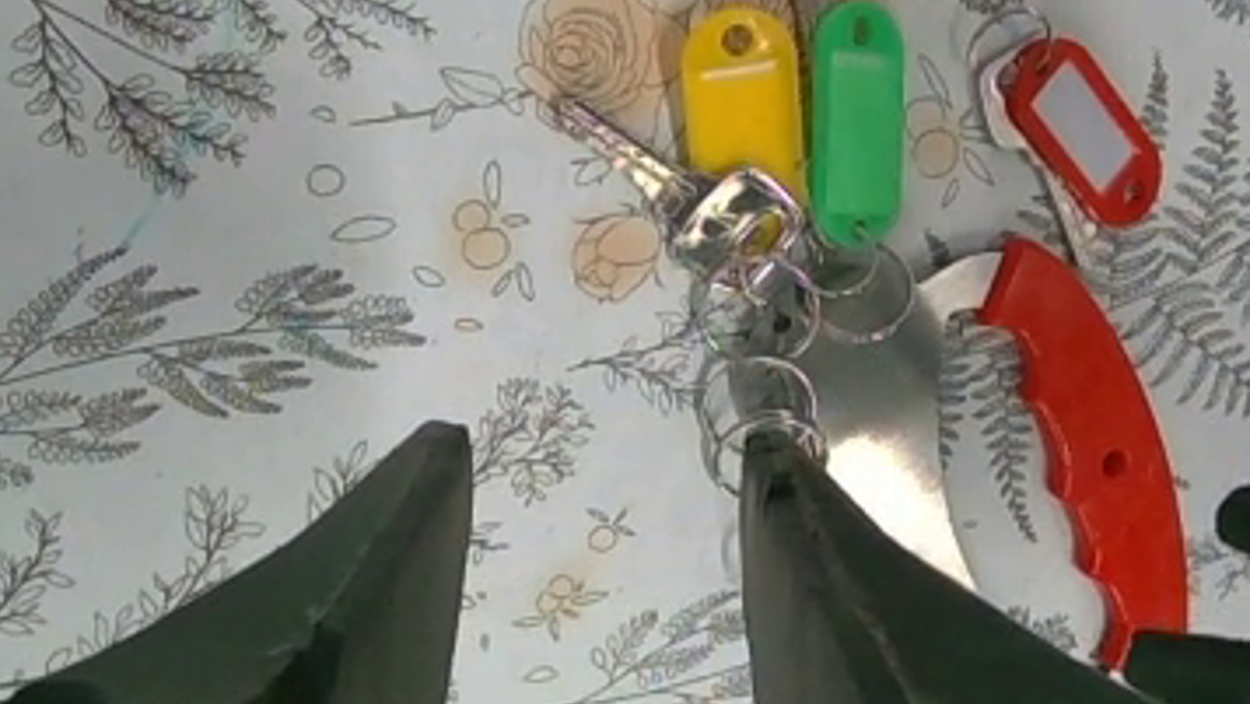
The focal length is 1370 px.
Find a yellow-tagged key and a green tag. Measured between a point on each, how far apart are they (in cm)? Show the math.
Yellow-tagged key: at (740, 57), depth: about 25.3 cm
Green tag: at (859, 57), depth: about 26.9 cm
Difference across the image: about 2.5 cm
Depth difference = 26.9 - 25.3 = 1.6 cm
Total distance = sqrt(difference across the image^2 + depth difference^2) = sqrt(2.5^2 + 1.6^2) = 3.0 cm
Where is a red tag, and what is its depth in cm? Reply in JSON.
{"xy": [1069, 110], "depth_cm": 28.8}
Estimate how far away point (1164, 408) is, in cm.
31.6
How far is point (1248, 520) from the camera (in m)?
0.246
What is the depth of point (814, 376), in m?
0.283
